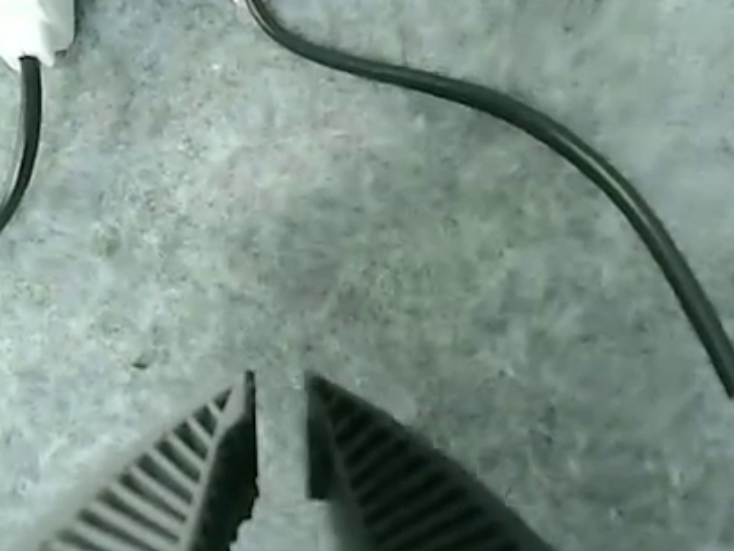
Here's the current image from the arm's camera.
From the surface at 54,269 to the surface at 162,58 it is 5.2 centimeters.
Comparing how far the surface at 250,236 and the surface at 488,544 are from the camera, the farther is the surface at 250,236.
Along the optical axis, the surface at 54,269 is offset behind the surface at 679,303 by 2.7 centimeters.
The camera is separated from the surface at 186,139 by 17.4 centimeters.
